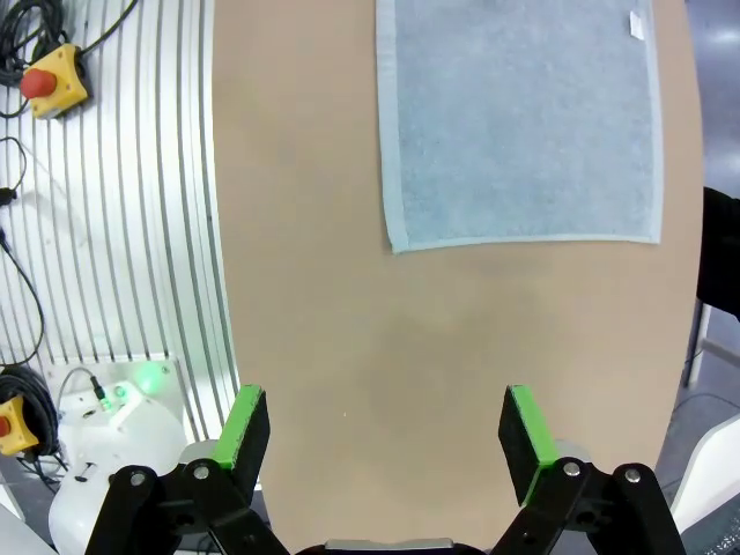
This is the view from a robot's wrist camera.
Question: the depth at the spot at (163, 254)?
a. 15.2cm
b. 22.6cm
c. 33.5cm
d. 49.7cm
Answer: d

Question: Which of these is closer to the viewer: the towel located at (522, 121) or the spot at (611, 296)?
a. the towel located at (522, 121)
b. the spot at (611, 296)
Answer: a

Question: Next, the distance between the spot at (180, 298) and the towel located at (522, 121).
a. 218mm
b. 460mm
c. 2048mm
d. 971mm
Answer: b

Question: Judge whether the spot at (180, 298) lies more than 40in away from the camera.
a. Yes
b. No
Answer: b

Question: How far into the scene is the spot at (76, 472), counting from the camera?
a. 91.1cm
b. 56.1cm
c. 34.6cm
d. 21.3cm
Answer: c

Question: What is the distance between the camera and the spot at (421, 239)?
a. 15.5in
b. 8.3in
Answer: a

